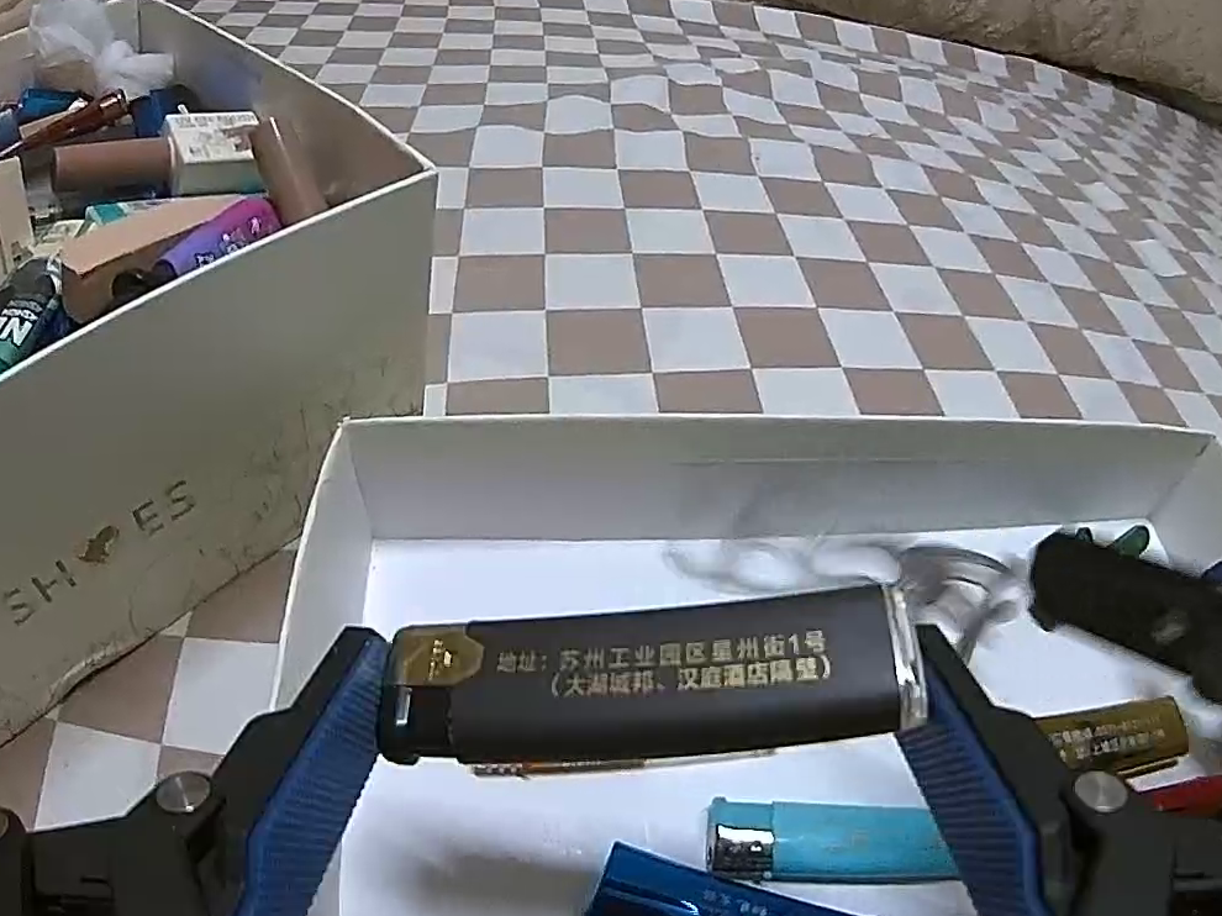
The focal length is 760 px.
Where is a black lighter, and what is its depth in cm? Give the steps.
Location: (667, 667)
Edges: (641, 610), (656, 762)
Apparent size = sqrt((656 - 641)^2 + (762 - 610)^2) = 153 px
Real size ≈ 2.2 cm
Depth = focal length * real size / apparent size = 760 * 2.2 / 153 = 10.9 cm
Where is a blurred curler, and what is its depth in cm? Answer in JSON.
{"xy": [765, 562], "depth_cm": 23.5}
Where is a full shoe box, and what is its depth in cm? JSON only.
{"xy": [25, 506], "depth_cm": 13.2}
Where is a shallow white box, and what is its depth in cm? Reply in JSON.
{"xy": [765, 451], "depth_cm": 21.8}
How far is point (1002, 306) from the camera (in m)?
0.353
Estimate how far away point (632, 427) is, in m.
0.208
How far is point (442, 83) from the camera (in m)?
0.445
